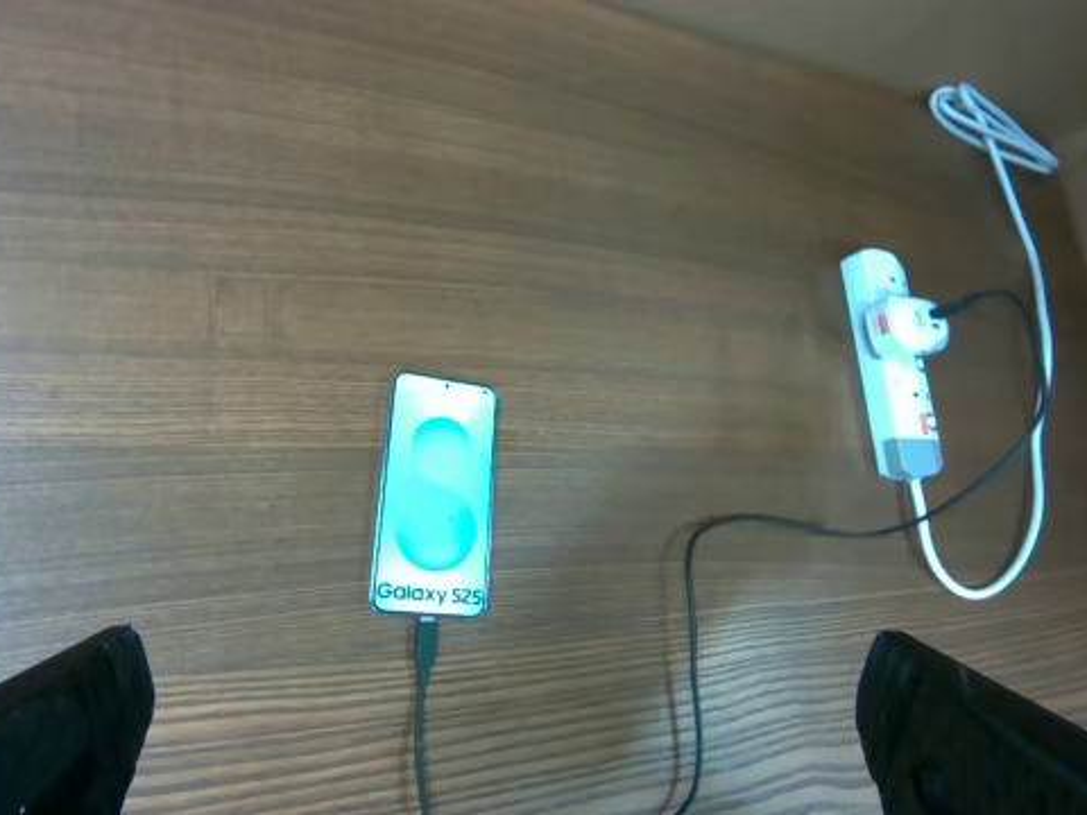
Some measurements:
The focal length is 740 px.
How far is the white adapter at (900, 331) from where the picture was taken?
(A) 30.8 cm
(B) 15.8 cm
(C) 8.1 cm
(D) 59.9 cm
D
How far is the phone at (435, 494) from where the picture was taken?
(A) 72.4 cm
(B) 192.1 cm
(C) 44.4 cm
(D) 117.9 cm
C
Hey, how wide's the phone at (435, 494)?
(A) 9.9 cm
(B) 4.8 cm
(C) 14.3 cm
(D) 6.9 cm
D
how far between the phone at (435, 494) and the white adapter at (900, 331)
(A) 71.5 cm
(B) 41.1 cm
B
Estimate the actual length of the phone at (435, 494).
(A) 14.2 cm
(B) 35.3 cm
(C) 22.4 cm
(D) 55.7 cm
A
